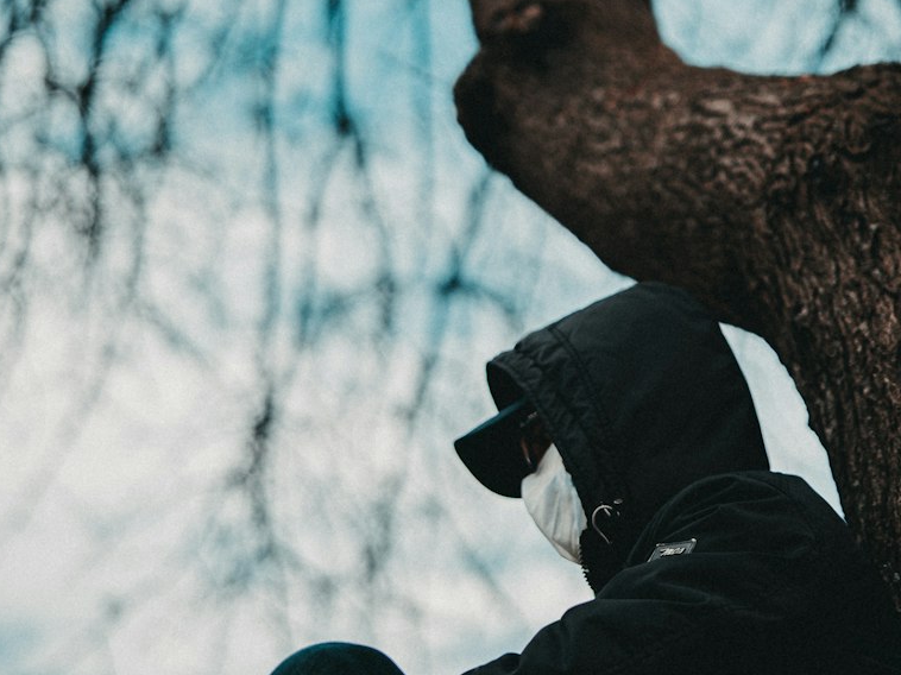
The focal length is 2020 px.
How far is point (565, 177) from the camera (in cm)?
274.0
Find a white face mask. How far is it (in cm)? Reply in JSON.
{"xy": [556, 505], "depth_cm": 225.0}
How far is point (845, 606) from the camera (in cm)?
186.3
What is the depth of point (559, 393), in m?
2.19
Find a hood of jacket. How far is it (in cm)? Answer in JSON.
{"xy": [632, 407], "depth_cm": 213.1}
